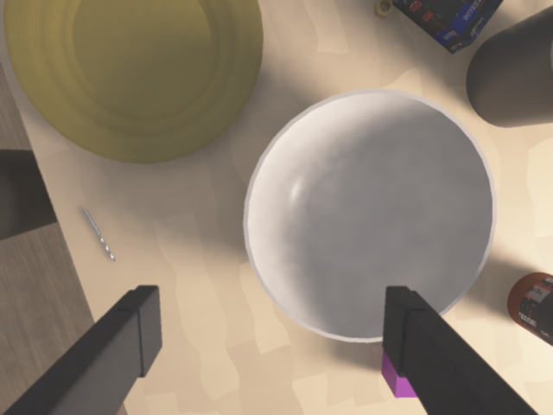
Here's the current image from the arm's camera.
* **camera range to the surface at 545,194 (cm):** 30.4
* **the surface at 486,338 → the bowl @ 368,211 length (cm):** 17.3
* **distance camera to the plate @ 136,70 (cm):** 26.5
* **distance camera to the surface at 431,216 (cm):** 27.6
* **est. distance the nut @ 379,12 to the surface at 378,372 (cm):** 31.4
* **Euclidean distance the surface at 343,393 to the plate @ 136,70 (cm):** 33.7
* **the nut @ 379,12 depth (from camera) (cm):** 26.7
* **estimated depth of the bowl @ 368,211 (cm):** 29.3
